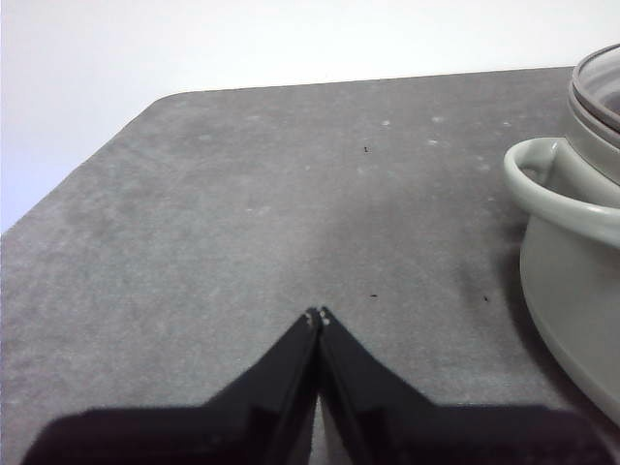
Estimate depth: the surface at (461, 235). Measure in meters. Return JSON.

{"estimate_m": 0.354}

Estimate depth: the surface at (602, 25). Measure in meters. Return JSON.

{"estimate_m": 0.687}

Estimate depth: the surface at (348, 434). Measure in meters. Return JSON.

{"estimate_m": 0.080}

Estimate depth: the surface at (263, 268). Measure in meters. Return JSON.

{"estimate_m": 0.339}

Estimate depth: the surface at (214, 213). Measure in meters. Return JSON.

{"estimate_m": 0.415}

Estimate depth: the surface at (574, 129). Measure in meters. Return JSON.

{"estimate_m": 0.196}

